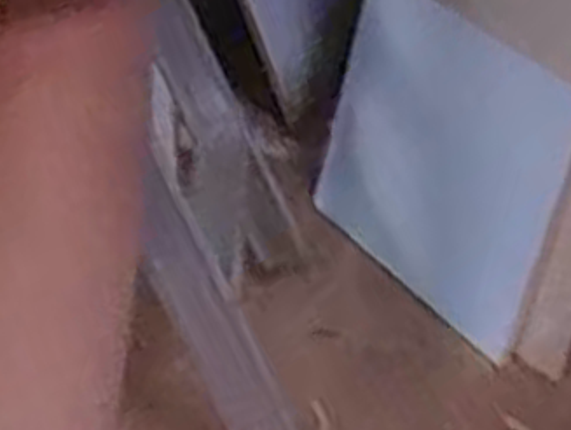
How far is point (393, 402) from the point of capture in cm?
172.1

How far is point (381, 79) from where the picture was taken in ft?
6.104

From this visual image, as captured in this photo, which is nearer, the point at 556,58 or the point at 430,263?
the point at 556,58

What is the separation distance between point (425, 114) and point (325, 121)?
197mm

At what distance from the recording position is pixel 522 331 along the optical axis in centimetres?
168.2

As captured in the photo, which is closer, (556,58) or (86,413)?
(86,413)

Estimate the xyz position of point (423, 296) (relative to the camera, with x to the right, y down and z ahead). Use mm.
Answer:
(215, 127, 1809)

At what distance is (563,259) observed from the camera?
1625 millimetres

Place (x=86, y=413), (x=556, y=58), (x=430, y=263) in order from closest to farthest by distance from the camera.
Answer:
(x=86, y=413) < (x=556, y=58) < (x=430, y=263)

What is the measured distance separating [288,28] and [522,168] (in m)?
0.516

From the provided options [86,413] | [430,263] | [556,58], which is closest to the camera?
[86,413]

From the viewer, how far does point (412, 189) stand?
1821 millimetres

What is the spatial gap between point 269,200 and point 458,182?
0.316 meters

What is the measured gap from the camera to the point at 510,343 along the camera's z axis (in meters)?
1.703

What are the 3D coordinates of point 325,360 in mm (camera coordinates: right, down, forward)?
(62, 224, 1794)

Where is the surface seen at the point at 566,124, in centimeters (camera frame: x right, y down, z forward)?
(39.2, -12.6, 159.8)

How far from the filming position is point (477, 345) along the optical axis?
68.67 inches

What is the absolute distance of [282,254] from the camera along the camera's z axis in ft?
6.113

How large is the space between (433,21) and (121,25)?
1.439 meters

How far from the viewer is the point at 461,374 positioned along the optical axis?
172.3cm

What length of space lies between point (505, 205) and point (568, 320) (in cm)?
19.4

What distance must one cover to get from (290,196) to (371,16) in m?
0.319
